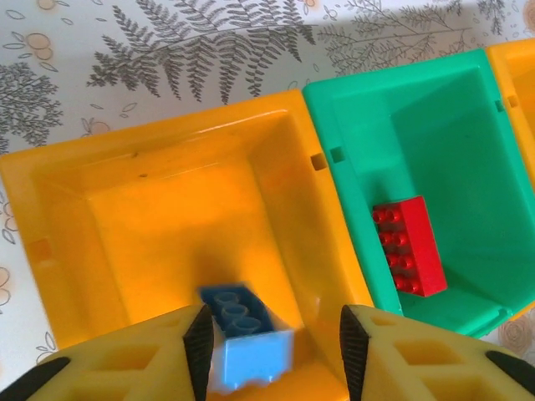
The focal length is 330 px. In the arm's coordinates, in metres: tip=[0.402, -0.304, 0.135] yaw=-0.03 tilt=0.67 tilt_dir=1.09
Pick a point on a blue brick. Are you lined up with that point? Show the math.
Blue brick: at (238, 313)
Spot straight below the gripper: (220, 286)
Gap right in the picture ≈ 0.003 m
Gap up in the picture ≈ -0.010 m
Picture right, in the arm's axes = (cos(yaw), sin(yaw)) = (cos(-0.03), sin(-0.03)) = (1.000, -0.030)
Picture up, in the arm's axes = (-sin(yaw), cos(yaw)) = (0.030, 1.000)
Move = gap right × picture right + gap up × picture up = 0.003 × (1.000, -0.030) + (-0.010) × (0.030, 1.000) = (0.003, -0.010) m
New position = tip + move = (0.402, -0.304) + (0.003, -0.010) = (0.405, -0.314) m
Distance to move = √(0.003² + (-0.010)²) = 0.010 m
Lined up (within 0.02 m)? 0.010 < 0.02, so yes
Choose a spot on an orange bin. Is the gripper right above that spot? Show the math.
Orange bin: at (167, 159)
Spot straight below the gripper: (220, 286)
Gap right in the picture ≈ -0.031 m
Gap up in the picture ≈ 0.063 m
Picture right, in the arm's axes = (cos(yaw), sin(yaw)) = (cos(-0.03), sin(-0.03)) = (1.000, -0.030)
Picture up, in the arm's axes = (-sin(yaw), cos(yaw)) = (0.030, 1.000)
Move = gap right × picture right + gap up × picture up = -0.031 × (1.000, -0.030) + 0.063 × (0.030, 1.000) = (-0.029, 0.064) m
New position = tip + move = (0.402, -0.304) + (-0.029, 0.064) = (0.373, -0.240) m
Distance to move = √((-0.029)² + 0.064²) = 0.070 m
Lined up (within 0.02 m)? 0.070 ≥ 0.02, so no
